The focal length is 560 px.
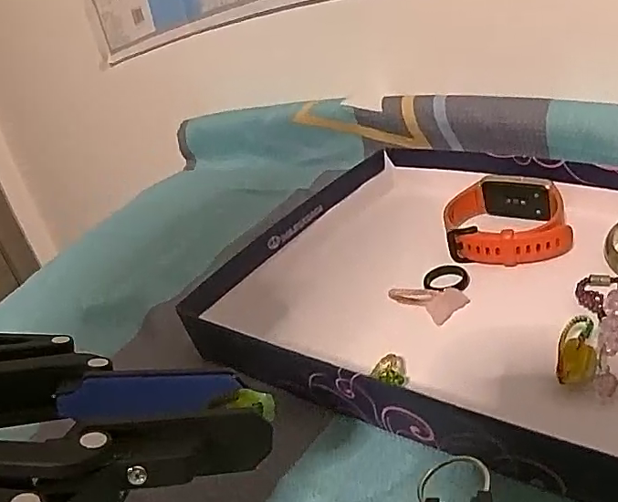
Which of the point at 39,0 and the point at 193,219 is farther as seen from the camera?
the point at 39,0

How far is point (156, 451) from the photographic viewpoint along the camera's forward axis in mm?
130

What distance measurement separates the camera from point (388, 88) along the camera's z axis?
45.5 centimetres

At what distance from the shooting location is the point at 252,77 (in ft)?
1.85

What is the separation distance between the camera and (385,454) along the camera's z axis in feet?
0.65

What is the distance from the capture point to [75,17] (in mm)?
753

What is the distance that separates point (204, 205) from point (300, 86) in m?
0.15

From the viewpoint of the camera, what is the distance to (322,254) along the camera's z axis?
335mm

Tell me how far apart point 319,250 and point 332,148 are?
18.8 centimetres

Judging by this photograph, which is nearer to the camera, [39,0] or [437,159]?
[437,159]

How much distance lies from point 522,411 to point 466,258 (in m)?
0.11

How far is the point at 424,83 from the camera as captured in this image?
0.43 m

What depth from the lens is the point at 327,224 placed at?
0.35 m

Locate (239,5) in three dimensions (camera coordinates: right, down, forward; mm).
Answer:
(-81, -247, 525)

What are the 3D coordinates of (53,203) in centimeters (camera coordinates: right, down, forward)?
(-61.3, -13.8, 124.0)

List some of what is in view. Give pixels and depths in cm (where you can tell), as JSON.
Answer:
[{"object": "dark blue tray", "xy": [585, 466], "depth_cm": 13.8}, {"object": "orange watch", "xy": [509, 221]}, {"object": "silver ring", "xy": [453, 473]}, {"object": "small green ring", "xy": [389, 369]}, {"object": "black ring", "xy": [445, 277]}]

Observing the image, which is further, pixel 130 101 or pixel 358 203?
pixel 130 101

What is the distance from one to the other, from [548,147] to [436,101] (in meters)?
0.10
